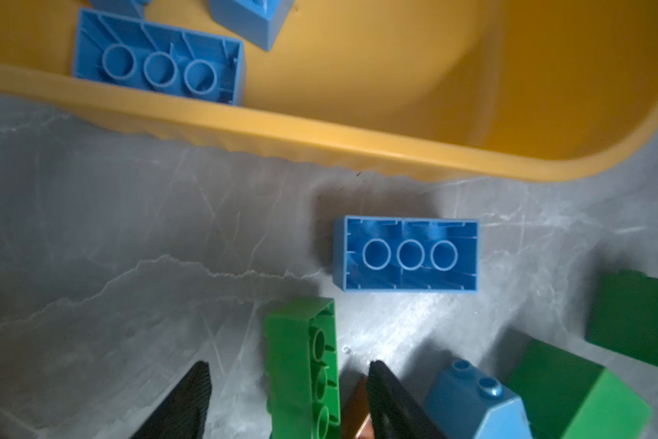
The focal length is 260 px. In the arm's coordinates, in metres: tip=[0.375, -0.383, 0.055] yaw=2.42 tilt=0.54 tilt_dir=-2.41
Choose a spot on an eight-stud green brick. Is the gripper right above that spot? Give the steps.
Eight-stud green brick: at (299, 328)
Spot straight below the gripper: (288, 369)
Error right in the picture ~ 0.005 m
Error up in the picture ~ 0.016 m
Picture right, in the arm's axes = (cos(yaw), sin(yaw)) = (cos(2.42), sin(2.42)) = (-0.751, 0.661)
Picture up, in the arm's axes = (-sin(yaw), cos(yaw)) = (-0.661, -0.751)
Move = error right * picture right + error up * picture up = 0.005 * (-0.751, 0.661) + 0.016 * (-0.661, -0.751) = (-0.014, -0.009) m
Target = tip + move = (0.375, -0.383) + (-0.014, -0.009) = (0.361, -0.392) m
Distance to move = sqrt((-0.014)**2 + (-0.009)**2) = 0.017 m
Lined up (within 0.02 m)? 0.017 < 0.02, so yes
